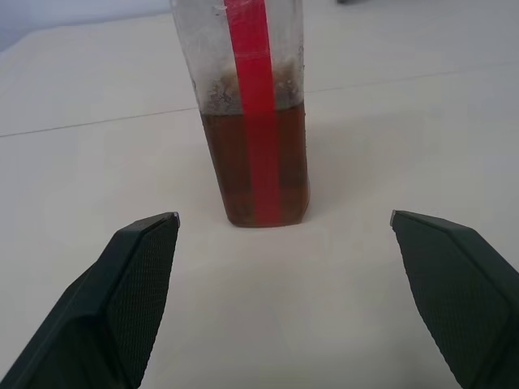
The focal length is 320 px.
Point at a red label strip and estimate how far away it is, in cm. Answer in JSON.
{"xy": [246, 15], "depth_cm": 10.9}
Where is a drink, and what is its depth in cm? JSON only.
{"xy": [225, 131], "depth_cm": 13.5}
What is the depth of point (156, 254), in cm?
8.1
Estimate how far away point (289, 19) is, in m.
0.112
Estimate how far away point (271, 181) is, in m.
0.147
